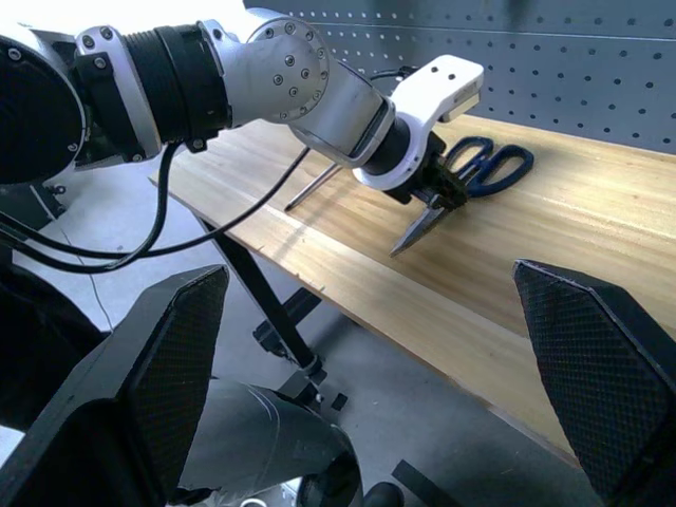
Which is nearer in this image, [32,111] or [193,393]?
[193,393]

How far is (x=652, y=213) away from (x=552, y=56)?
188 millimetres

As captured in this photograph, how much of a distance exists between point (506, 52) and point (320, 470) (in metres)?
0.52

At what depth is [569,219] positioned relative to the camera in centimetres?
34.9

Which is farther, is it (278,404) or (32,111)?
(278,404)

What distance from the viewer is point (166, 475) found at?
6.8cm

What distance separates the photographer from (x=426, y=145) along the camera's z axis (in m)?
0.35

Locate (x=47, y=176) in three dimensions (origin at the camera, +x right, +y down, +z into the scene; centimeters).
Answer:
(-13.7, -3.6, 19.4)

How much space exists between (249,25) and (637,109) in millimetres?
374

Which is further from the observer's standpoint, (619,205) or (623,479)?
(619,205)

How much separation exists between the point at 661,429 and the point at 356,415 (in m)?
0.98

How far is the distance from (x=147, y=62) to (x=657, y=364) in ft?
0.76

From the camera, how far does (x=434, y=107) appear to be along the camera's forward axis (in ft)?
1.10

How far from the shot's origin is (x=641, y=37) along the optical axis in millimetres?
350

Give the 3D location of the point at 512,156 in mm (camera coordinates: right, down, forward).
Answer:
(180, -97, 418)

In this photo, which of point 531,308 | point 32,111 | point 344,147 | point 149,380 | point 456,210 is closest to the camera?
point 149,380

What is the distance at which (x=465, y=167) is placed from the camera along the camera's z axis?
0.42 meters

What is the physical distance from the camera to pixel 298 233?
44.1cm

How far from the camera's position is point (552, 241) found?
338 mm

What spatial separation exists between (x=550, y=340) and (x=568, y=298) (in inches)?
0.46

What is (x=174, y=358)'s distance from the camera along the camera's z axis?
71 mm

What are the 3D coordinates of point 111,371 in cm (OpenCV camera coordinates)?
(-3.3, 1.7, 6.0)

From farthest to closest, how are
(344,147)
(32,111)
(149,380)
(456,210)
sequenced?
(456,210), (344,147), (32,111), (149,380)
